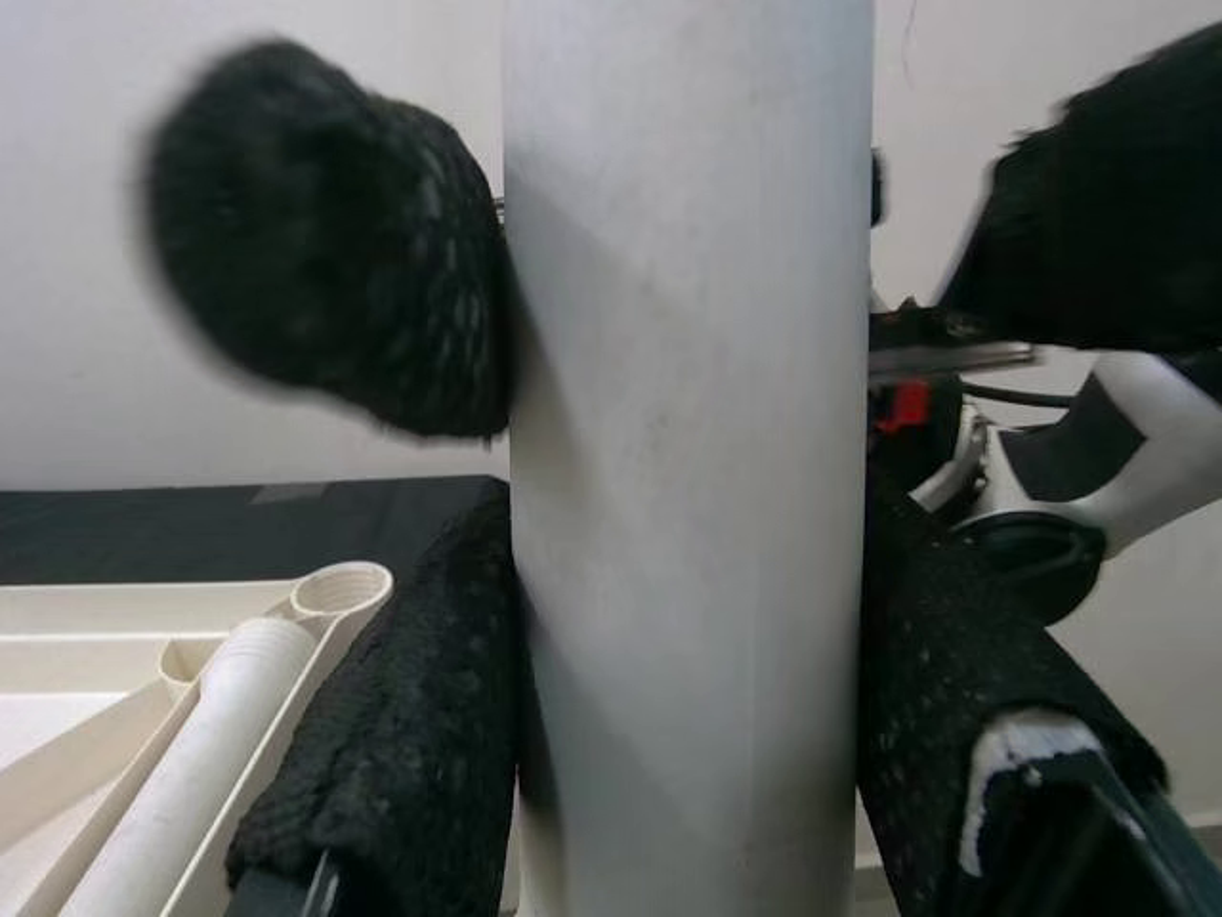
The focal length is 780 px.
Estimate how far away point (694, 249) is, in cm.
6.5
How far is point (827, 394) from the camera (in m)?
0.07
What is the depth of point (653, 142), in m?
0.06
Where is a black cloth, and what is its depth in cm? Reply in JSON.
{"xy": [396, 772], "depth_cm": 5.7}
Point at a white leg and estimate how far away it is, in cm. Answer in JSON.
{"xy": [690, 134], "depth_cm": 6.4}
